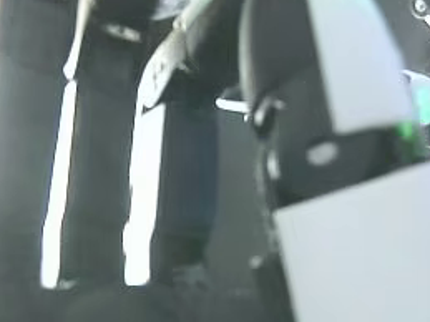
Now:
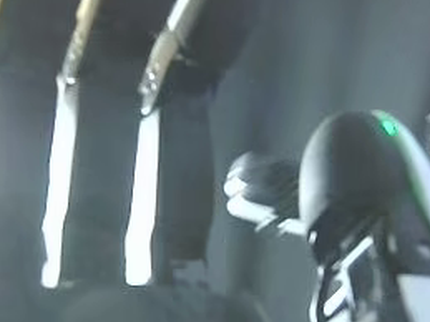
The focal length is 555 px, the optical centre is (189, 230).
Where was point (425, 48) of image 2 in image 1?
out of view
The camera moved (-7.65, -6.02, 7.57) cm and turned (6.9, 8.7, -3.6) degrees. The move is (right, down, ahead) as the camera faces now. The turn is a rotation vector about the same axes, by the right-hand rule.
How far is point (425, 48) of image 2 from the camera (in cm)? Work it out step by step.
Same point in image 1: out of view, so can't triangulate
Estimated depth ~ 81.0 cm
